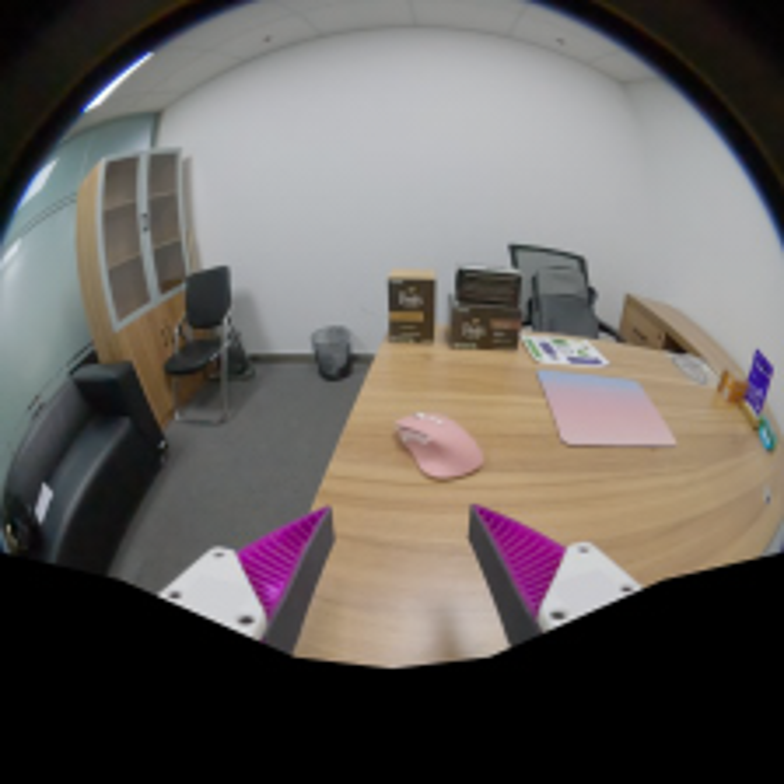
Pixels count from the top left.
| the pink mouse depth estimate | 15 in. |
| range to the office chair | 46 in. |
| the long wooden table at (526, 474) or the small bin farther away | The small bin. |
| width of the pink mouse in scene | 4 in. |
